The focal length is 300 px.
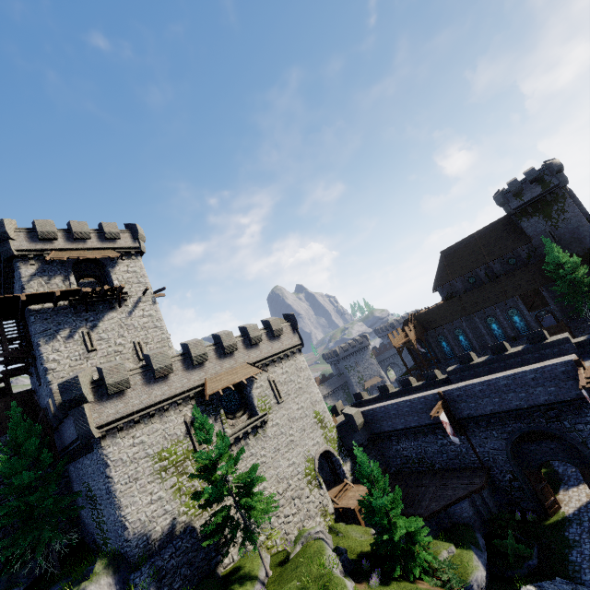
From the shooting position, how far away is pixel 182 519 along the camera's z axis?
1900 centimetres

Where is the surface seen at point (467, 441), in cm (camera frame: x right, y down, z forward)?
(1524, 1289, 2602)

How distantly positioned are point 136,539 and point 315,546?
420 inches

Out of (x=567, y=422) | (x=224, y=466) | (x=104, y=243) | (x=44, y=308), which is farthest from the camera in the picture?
(x=104, y=243)

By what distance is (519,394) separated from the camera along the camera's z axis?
2262 centimetres

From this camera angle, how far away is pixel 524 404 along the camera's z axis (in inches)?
886

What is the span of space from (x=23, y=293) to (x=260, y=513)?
2245 centimetres

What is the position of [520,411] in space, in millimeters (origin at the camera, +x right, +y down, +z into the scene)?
(17418, 9012, 22797)

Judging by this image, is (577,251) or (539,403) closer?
(539,403)

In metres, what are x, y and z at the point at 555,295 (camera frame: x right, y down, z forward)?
(34.93, 0.06, 39.56)

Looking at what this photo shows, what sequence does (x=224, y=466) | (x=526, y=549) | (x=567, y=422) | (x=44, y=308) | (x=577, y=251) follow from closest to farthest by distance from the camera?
(x=224, y=466), (x=526, y=549), (x=567, y=422), (x=44, y=308), (x=577, y=251)

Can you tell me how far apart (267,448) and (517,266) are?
1733 inches

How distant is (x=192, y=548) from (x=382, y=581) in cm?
1170

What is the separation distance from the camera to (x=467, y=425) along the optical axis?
84.8ft

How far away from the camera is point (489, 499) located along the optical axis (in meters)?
23.8

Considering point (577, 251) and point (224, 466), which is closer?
point (224, 466)

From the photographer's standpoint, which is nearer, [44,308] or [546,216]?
[44,308]

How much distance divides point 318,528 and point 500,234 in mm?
47534

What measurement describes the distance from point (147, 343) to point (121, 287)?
5.66m

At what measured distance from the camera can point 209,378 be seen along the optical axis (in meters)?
23.9

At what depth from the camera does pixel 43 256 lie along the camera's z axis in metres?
25.2

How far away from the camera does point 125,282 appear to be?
28984mm

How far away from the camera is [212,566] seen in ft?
59.7
